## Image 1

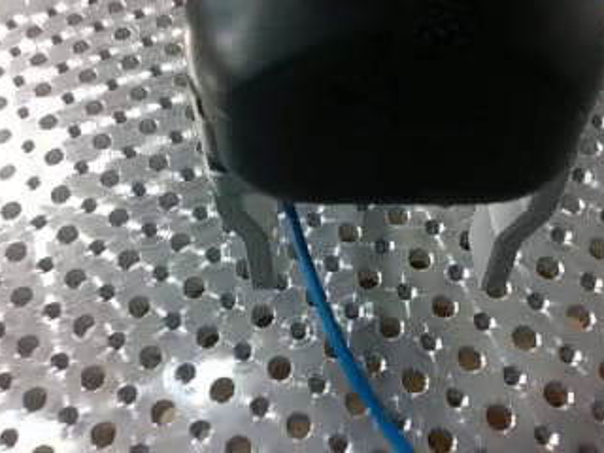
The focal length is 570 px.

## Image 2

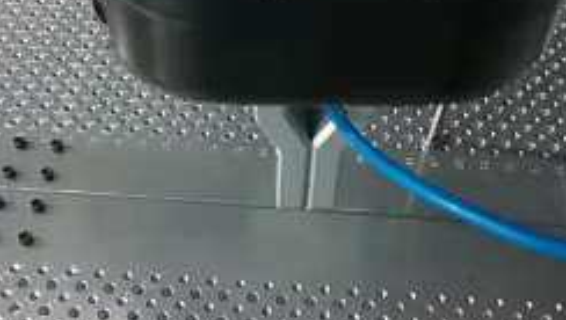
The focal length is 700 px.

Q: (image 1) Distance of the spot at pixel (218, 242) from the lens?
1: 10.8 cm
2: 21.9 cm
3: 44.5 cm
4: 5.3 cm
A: 2
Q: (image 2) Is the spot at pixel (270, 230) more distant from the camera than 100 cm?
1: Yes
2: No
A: 2
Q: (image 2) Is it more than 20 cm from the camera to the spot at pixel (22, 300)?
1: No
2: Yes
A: 2
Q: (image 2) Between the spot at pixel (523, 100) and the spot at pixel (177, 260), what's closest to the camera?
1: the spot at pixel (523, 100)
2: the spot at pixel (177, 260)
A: 2
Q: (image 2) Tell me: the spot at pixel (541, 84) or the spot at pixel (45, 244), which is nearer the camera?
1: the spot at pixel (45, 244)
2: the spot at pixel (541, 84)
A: 1
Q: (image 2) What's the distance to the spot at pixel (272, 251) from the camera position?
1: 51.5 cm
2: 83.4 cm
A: 1
